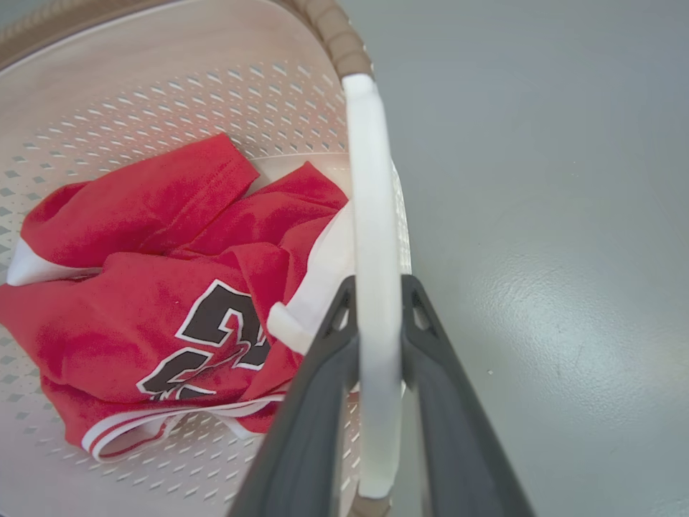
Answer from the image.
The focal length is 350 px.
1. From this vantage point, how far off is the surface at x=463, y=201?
218 mm
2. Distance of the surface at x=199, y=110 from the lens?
212 mm
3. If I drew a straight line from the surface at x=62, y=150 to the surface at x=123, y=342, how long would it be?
132 mm
